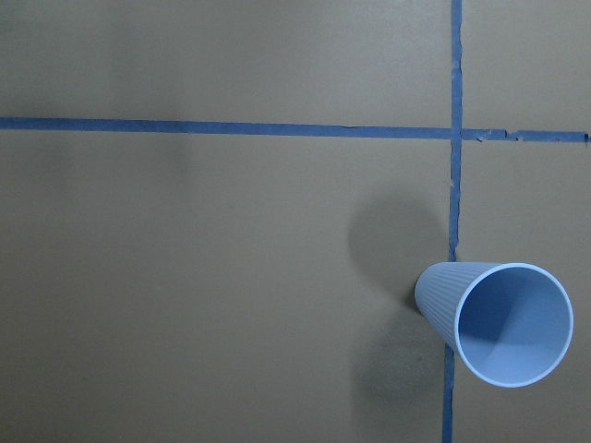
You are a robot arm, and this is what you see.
**Question:** Could you estimate how far the spot at [413, 203] is from the camera?
a. 0.185 meters
b. 0.550 meters
c. 0.266 meters
d. 0.382 meters
**Answer:** d. 0.382 meters

**Question:** What distance separates the spot at [413, 203] from the spot at [301, 176]?
a. 0.015 meters
b. 0.054 meters
c. 0.028 meters
d. 0.103 meters
**Answer:** d. 0.103 meters

**Question:** Does the spot at [142, 228] lie beyond 0.2 meters of the camera?
a. Yes
b. No
**Answer:** a. Yes

**Question:** Please report the distance between the lens and the spot at [45, 29].
a. 0.349 meters
b. 0.569 meters
c. 0.214 meters
d. 0.928 meters
**Answer:** a. 0.349 meters

